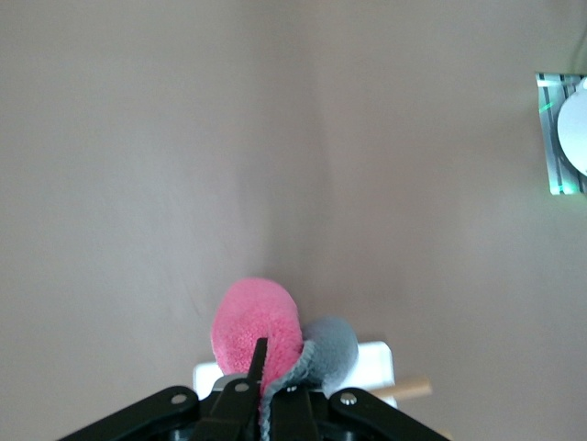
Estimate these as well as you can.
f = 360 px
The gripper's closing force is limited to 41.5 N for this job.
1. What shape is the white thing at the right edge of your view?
It looks round, though the edge of the view cuts it off.
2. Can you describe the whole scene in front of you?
A black gripper is at the bottom of the view with a soft pink and grey fuzzy item between its fingers. Beneath it is a plain greyish-beige surface, with a white object and a light wooden stick partly hidden behind the item. At the right edge, a round white object sits on something flat and striped.
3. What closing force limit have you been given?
41.5 N
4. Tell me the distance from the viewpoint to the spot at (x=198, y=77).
45 centimeters from the camera.
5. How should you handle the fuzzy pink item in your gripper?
Grip it gently but firmly.
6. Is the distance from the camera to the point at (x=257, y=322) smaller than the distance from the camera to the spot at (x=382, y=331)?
yes
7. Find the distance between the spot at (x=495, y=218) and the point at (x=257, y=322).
About 45 centimeters, straight-line.
